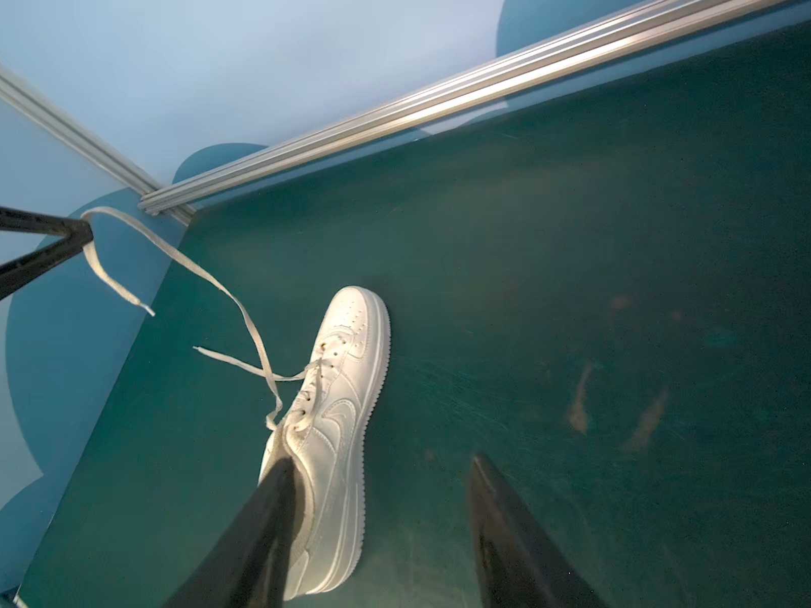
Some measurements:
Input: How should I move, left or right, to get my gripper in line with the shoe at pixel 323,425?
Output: Left
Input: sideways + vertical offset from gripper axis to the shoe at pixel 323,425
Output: 4.4 cm left, then 16.3 cm down
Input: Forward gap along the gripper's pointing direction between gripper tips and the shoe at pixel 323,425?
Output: Around 15.8 cm
